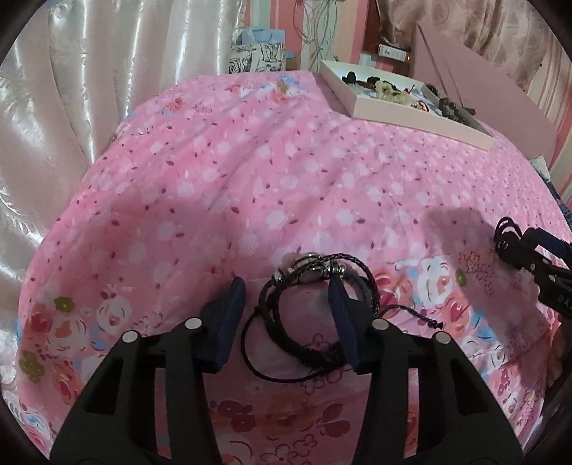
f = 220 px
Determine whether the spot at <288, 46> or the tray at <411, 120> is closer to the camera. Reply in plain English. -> It's the tray at <411, 120>.
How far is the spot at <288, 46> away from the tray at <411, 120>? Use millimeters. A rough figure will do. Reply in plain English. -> About 882 millimeters, straight-line.
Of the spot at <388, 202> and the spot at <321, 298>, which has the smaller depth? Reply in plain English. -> The spot at <321, 298> is in front.
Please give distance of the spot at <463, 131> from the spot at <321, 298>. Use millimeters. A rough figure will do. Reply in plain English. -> I'd say 375 millimeters.
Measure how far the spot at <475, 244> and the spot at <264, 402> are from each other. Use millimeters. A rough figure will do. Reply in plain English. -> The distance is about 212 millimeters.
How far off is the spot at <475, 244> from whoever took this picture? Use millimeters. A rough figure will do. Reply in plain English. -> Its depth is about 150 millimeters.
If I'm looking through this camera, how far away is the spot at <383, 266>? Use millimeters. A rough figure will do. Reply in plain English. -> The camera is 136 millimeters from the spot at <383, 266>.
